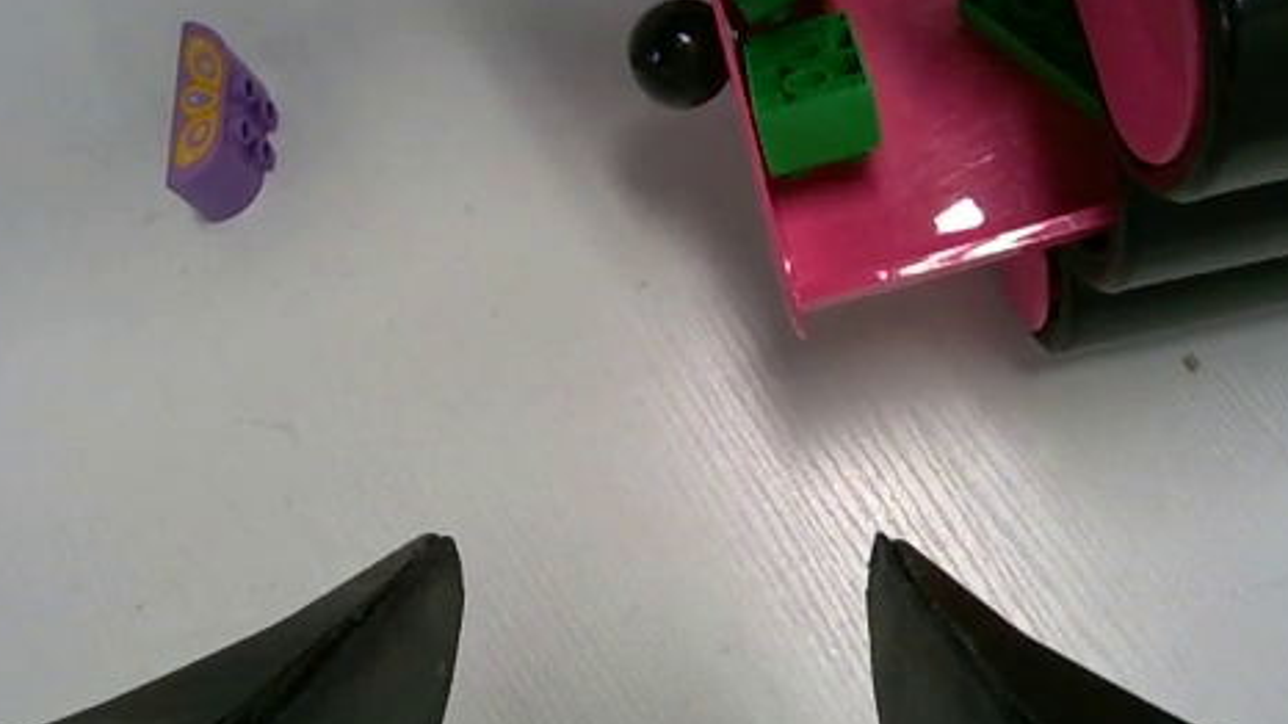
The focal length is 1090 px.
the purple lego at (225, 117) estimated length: 60 mm.
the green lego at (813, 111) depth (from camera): 286 mm.
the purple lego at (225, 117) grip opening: 36 mm.
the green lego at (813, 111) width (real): 31 mm.
